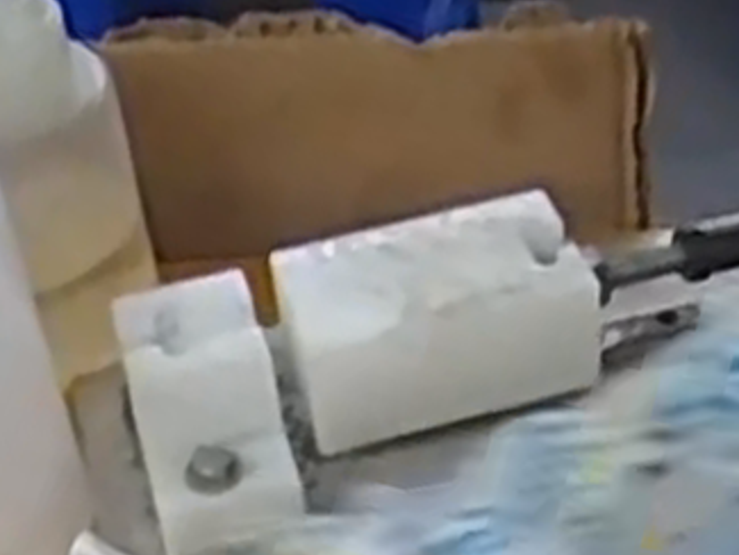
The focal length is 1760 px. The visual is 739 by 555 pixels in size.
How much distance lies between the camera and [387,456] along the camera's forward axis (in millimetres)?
420

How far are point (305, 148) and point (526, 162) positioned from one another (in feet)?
0.208

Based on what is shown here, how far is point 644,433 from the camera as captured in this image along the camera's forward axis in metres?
0.294

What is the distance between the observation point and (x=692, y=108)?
5.668ft

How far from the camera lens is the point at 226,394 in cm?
40.2

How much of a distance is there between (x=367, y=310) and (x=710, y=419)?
123mm

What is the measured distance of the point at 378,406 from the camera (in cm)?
41.0

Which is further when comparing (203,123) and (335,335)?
(203,123)

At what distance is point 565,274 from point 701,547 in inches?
5.44

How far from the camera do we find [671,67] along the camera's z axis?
173.0cm

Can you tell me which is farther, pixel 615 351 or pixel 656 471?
pixel 615 351

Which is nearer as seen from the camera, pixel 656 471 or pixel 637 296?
pixel 656 471

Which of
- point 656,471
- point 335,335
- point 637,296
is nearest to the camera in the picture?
point 656,471

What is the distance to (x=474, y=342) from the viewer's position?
1.323 feet

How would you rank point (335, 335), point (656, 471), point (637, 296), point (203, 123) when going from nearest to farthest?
point (656, 471) < point (335, 335) < point (637, 296) < point (203, 123)

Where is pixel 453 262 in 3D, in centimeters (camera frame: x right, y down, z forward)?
(2.0, -0.3, 41.2)

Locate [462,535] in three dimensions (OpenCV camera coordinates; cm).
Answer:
(1.4, 3.9, 26.7)

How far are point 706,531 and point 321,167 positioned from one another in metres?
0.246

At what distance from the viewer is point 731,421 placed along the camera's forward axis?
0.973ft

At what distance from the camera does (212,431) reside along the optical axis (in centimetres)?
40.4

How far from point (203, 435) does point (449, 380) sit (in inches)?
2.26

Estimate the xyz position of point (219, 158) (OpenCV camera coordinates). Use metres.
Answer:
(-0.043, -0.034, 0.507)

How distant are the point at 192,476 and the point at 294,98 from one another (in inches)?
5.58
